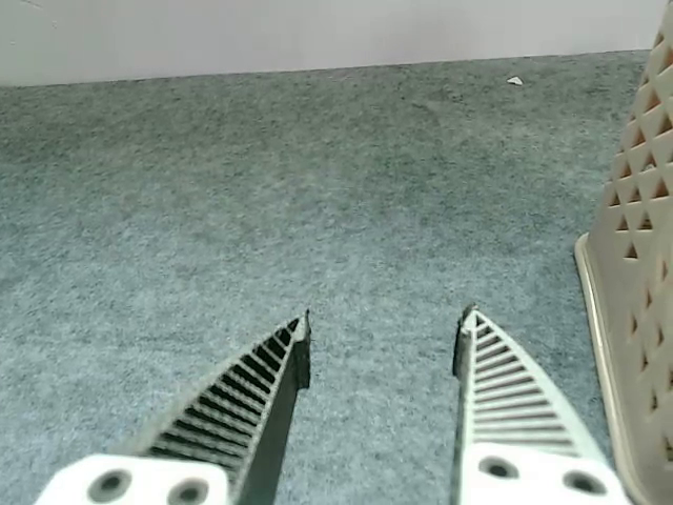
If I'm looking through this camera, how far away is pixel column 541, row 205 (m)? 0.277
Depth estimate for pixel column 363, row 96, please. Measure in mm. 386
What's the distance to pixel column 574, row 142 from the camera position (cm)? 31.4
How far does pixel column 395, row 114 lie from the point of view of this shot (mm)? 362
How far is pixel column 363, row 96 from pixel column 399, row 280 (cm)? 19.5
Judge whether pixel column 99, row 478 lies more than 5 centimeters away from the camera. Yes.
